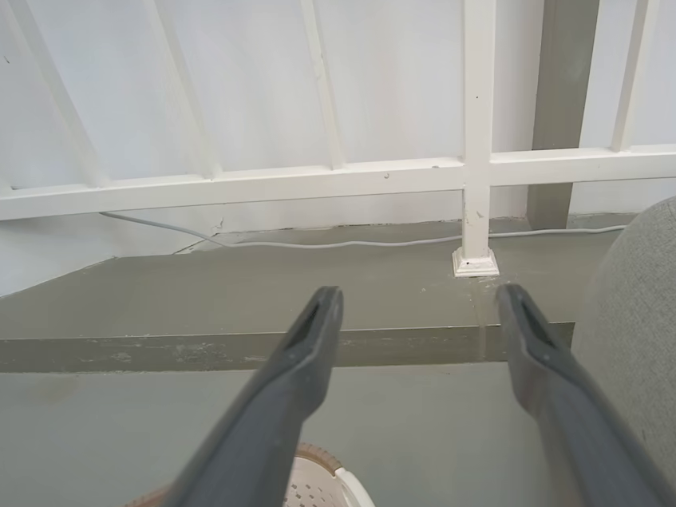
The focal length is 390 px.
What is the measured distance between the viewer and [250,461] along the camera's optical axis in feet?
0.216

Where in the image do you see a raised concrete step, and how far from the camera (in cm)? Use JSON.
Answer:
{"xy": [214, 346], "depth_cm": 61.4}

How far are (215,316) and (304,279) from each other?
0.149m

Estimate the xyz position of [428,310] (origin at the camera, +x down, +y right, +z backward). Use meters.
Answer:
(0.083, 0.132, -0.556)

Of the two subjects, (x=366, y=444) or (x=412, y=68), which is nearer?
(x=366, y=444)

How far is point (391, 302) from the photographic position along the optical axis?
59.0 cm

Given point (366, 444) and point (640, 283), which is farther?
point (366, 444)

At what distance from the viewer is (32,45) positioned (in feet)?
1.902

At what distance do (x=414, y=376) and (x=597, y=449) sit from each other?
51.7 cm

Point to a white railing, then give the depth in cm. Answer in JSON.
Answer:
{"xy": [476, 171], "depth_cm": 53.6}

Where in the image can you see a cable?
(345, 243)

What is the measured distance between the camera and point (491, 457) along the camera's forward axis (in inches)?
16.62

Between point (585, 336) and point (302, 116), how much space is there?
0.663m

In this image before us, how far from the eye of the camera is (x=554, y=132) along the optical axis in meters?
0.658

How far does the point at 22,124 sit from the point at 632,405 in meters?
0.936

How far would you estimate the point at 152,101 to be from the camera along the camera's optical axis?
843 mm

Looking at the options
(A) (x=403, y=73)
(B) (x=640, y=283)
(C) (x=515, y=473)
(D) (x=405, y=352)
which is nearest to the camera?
(B) (x=640, y=283)

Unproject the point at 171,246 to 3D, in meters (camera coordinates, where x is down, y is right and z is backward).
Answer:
(-0.014, -0.348, -0.904)

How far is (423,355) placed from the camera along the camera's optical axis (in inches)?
21.68

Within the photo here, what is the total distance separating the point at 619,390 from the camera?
24.1 cm
